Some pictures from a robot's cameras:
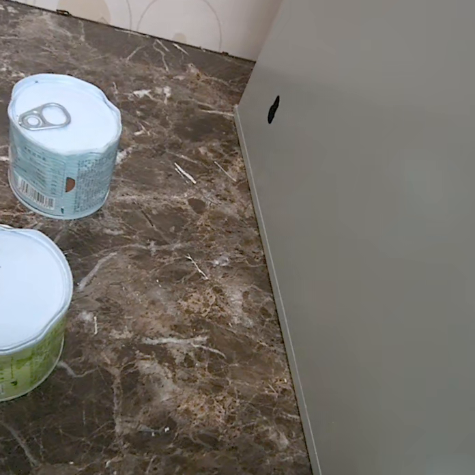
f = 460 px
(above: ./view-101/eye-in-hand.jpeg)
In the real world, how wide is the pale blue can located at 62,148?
3 inches.

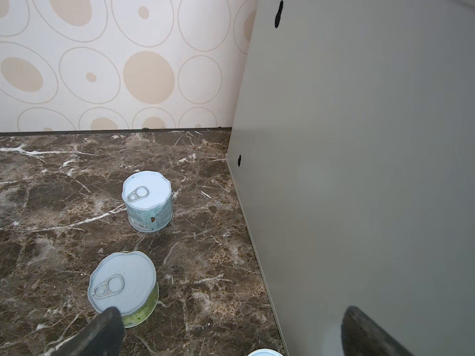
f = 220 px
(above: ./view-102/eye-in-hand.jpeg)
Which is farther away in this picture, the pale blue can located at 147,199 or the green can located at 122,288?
The pale blue can.

